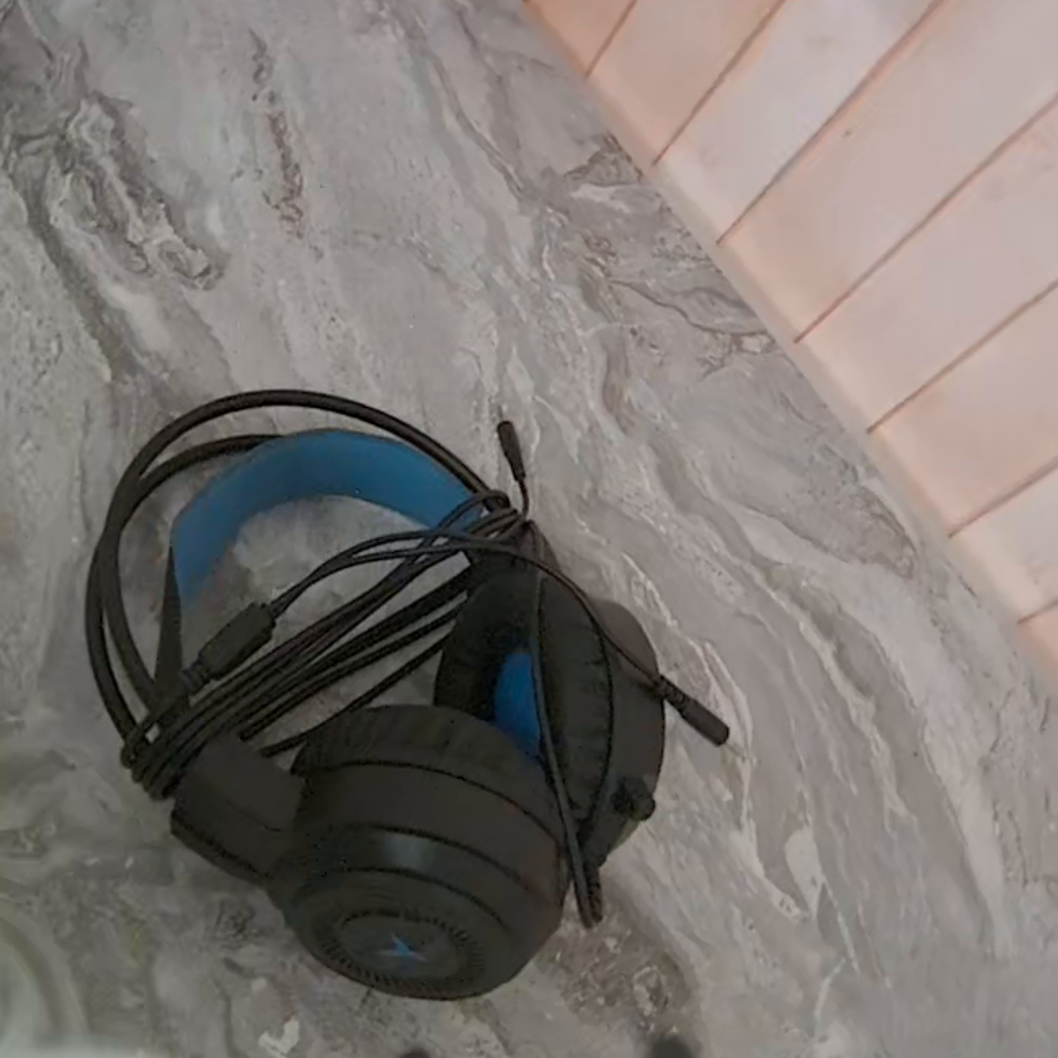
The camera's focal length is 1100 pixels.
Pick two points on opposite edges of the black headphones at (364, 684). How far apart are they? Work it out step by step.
Physical span: about 15.6 cm
Endpoints: (173, 821), (549, 553)
Span in the image = sqrt((549 - 173)^2 + (821 - 553)^2) = 462 px
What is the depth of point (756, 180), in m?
0.672
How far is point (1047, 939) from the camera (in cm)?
54.2
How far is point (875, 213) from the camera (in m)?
0.632
